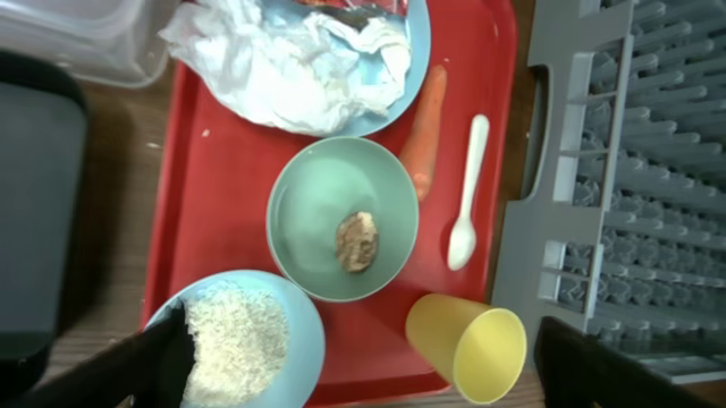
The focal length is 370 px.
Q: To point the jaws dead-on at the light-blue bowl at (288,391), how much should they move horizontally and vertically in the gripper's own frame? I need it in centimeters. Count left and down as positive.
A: (+5.4, +16.6)
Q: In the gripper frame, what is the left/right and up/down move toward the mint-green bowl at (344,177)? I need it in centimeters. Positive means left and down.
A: (+1.6, +4.3)
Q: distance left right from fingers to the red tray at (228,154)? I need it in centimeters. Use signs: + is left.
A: +10.0
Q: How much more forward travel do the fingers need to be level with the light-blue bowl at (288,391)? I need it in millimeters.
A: 108
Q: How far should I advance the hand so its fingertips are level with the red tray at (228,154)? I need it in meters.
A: 0.190
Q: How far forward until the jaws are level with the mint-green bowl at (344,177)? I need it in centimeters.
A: 21.7
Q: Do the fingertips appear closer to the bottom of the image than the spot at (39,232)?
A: yes
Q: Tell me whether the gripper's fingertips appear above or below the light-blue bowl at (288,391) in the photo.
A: above
